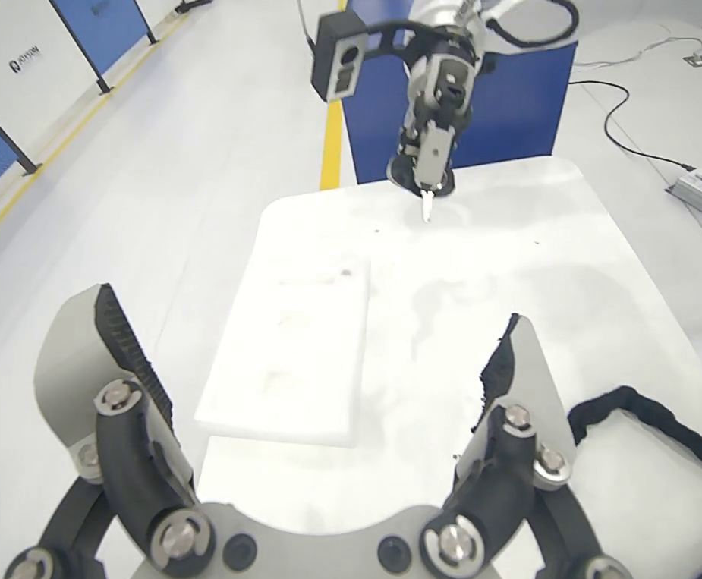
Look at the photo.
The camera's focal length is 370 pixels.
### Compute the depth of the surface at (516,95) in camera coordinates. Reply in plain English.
Around 0.68 metres.

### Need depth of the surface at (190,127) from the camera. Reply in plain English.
Its depth is about 2.57 metres.

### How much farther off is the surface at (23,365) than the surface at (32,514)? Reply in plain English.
It's 0.41 metres deeper.

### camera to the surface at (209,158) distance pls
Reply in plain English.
Estimated at 2.21 metres.

